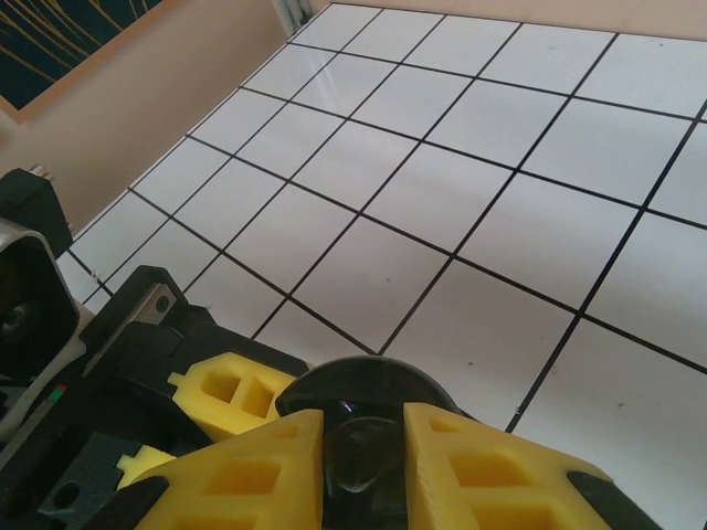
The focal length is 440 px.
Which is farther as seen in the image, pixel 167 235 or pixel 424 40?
pixel 424 40

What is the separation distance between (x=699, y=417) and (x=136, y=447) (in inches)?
11.14

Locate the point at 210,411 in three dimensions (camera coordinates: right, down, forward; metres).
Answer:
(-0.040, 0.039, 0.120)

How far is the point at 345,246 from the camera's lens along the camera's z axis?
0.38 metres

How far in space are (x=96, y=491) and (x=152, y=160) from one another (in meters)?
0.54

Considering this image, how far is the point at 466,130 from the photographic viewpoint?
1.366ft

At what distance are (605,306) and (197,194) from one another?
1.352 ft

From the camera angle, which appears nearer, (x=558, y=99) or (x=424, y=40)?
(x=558, y=99)

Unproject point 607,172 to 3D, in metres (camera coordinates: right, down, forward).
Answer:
(0.202, -0.077, 0.344)

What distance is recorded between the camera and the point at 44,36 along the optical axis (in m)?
0.48

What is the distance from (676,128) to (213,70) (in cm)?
57.3

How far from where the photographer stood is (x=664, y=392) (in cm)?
25.2

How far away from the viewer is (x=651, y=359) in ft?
0.86

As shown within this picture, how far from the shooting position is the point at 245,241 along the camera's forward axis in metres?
0.43

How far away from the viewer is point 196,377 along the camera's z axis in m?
0.12

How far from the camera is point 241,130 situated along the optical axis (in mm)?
532

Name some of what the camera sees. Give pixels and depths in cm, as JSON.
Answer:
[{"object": "shiny black earbud", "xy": [372, 469], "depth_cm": 8.7}]

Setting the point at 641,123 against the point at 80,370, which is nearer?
the point at 80,370
